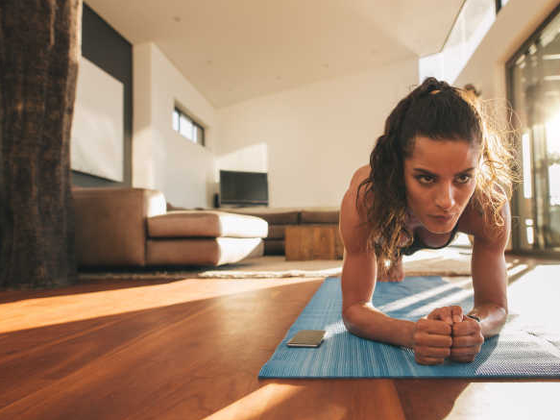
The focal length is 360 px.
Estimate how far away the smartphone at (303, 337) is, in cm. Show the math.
Edge pixels: (287, 341), (323, 340)
Real span parallel to the image plane: about 8.7 cm
Span in pixels = sqrt((323 - 287)^2 + (341 - 340)^2) = 36 px
Distance from the camera = focal length * real span / span in pixels = 360 * 8.7 / 36 = 87.0 cm
